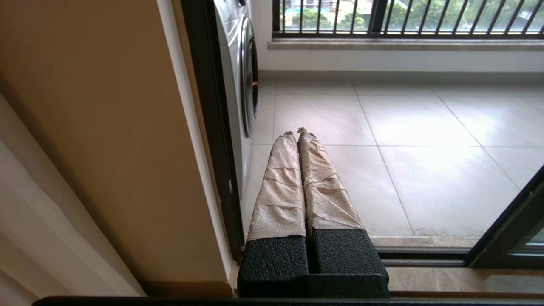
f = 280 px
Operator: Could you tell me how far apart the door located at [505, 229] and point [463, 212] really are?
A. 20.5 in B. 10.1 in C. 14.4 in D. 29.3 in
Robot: C
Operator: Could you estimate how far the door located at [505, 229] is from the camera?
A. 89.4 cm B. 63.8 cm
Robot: A
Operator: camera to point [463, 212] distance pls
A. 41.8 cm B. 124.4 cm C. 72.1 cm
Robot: B
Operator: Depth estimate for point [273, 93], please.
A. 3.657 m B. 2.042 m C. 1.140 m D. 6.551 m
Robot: B
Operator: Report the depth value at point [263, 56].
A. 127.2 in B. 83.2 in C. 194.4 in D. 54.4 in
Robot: B
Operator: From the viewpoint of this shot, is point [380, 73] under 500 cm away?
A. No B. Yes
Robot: B
